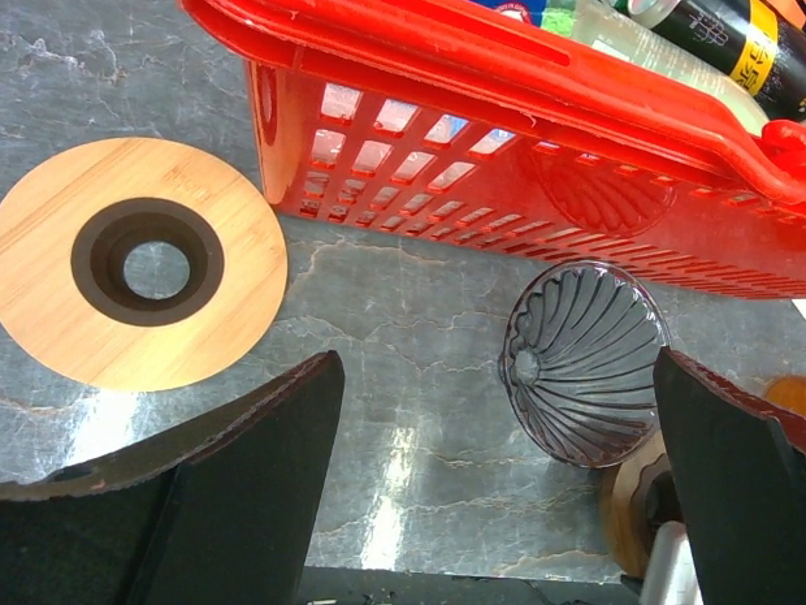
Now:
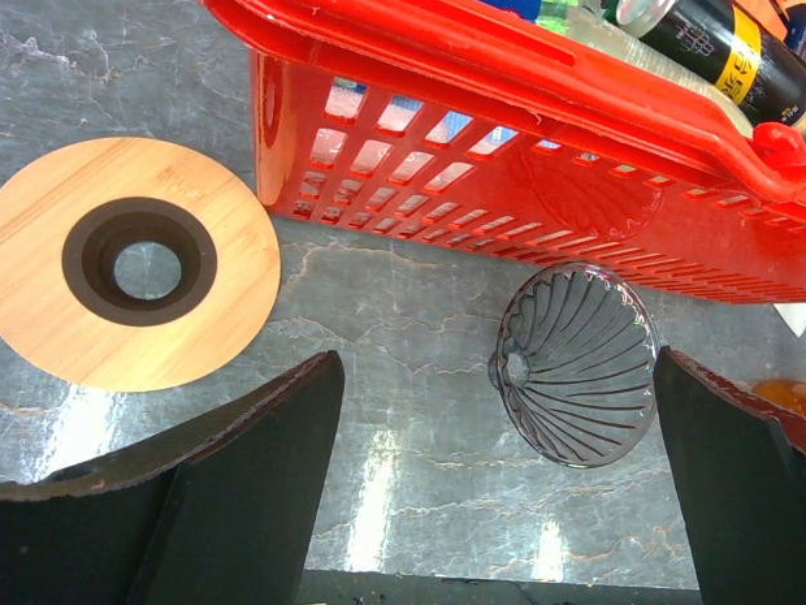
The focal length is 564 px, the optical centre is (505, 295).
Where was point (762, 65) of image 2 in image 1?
[779, 54]
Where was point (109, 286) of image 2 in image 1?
[119, 287]
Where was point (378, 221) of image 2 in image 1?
[385, 219]
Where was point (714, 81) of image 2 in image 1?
[729, 71]
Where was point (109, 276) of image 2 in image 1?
[119, 276]
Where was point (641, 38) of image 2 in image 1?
[653, 28]
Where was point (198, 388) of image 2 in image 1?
[207, 387]
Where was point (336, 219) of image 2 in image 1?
[342, 217]
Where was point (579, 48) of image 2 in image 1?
[574, 47]
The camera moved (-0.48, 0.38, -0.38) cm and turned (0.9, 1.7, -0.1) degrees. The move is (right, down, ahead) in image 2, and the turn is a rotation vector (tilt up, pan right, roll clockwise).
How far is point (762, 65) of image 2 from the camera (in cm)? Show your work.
Same point in image 1: (779, 54)
Lens distortion: small
With the camera's turn undone = (779, 54) rotated by (-0.9, -1.7, 0.1) degrees = (757, 68)
Disparity in x = 757 - 762 = -5 px, too small to triangulate
Depth ~ 36.5 cm
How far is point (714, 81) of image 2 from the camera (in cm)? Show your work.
Same point in image 1: (729, 71)
Lens distortion: small
With the camera's turn undone = (729, 71) rotated by (-0.9, -1.7, 0.1) degrees = (709, 84)
Disparity in x = 709 - 714 = -5 px, too small to triangulate
Depth ~ 36.8 cm
